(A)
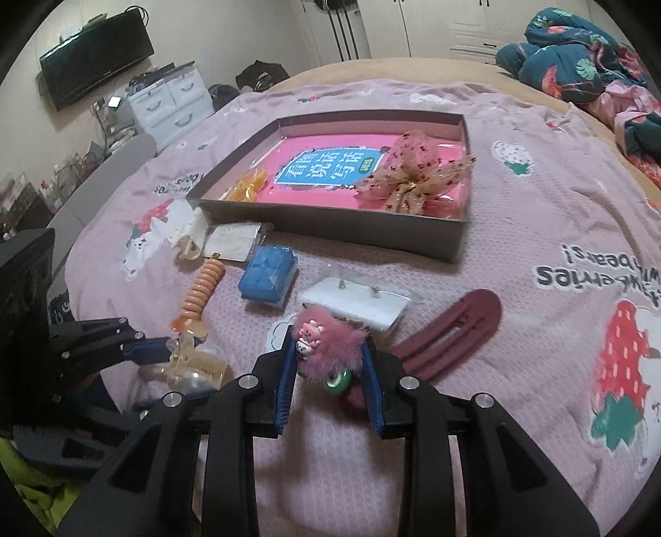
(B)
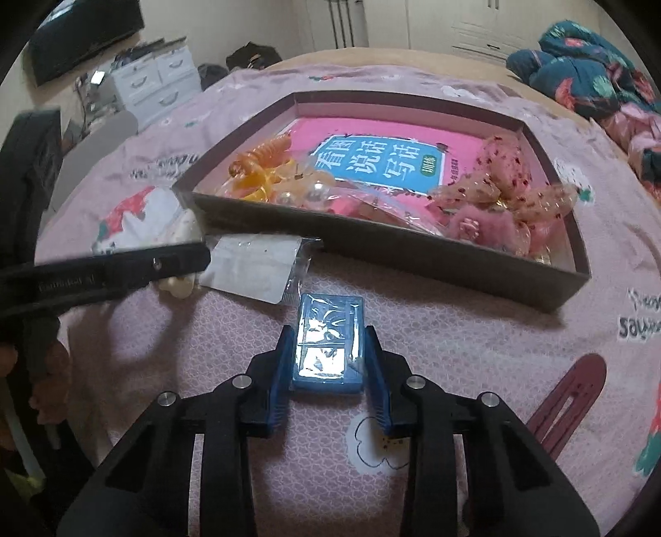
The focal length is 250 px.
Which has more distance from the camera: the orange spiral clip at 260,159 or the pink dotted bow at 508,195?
the orange spiral clip
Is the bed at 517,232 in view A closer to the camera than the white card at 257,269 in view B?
no
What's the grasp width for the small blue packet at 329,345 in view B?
1.1 inches
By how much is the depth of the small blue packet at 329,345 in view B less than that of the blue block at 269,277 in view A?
2.8 inches
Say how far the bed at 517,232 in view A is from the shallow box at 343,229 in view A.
5.8 inches
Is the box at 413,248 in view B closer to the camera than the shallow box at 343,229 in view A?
yes
